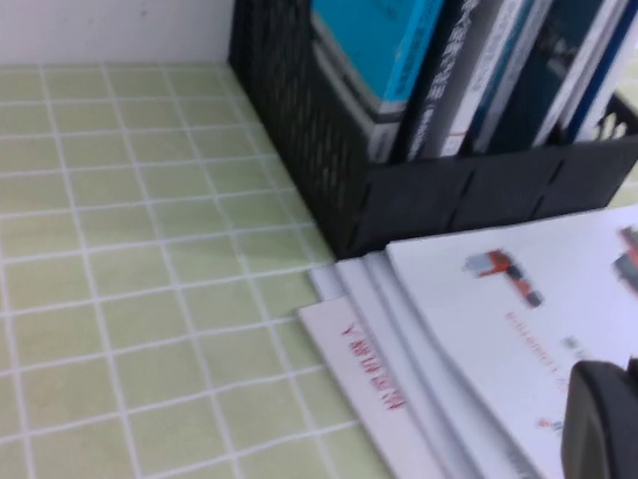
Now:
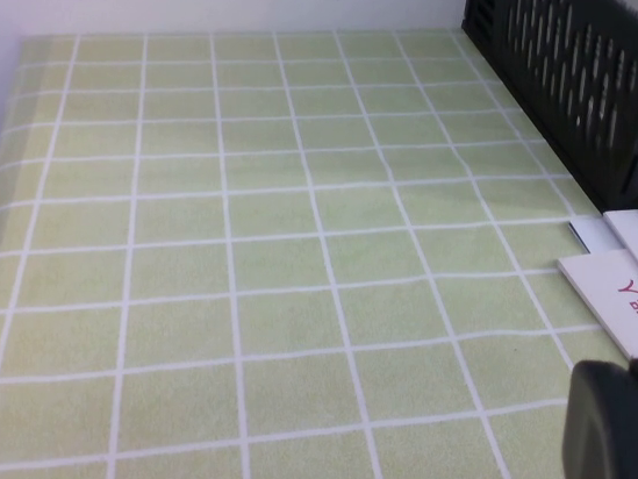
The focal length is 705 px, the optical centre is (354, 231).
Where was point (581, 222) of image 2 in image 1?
[318, 271]
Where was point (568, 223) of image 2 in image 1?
[309, 272]
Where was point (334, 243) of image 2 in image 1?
[108, 308]
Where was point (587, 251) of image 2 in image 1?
[321, 299]
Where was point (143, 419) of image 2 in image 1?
out of view
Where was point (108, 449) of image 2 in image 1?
out of view
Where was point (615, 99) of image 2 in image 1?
[341, 174]
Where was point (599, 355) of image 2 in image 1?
[324, 391]
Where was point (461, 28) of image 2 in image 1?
[227, 62]
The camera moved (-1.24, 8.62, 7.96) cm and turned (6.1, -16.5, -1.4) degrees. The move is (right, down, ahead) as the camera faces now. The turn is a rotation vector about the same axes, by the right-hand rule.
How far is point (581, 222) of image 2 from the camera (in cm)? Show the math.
In image 1: (318, 271)
Lens distortion: small
Corrected for the turn = (318, 271) rotated by (-6.1, 16.5, 1.4) degrees = (523, 351)
Parallax in y = 351 - 222 = 129 px
Pixels from centre = 351 - 231 = 120 px
Depth = (focal length * move down - pixels from centre * move ahead) / parallax = (705 * 8.62 - 120 * 7.96) / 129 = (6077.1 - 955.2) / 129 = 5121.9 / 129 = 39.7 cm
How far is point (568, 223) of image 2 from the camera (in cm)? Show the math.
In image 1: (309, 272)
Lens distortion: small
Corrected for the turn = (309, 272) rotated by (-6.1, 16.5, 1.4) degrees = (514, 352)
Parallax in y = 352 - 223 = 129 px
Pixels from centre = 352 - 231 = 121 px
Depth = (focal length * move down - pixels from centre * move ahead) / parallax = (705 * 8.62 - 121 * 7.96) / 129 = (6077.1 - 963.16) / 129 = 5113.94 / 129 = 39.6 cm
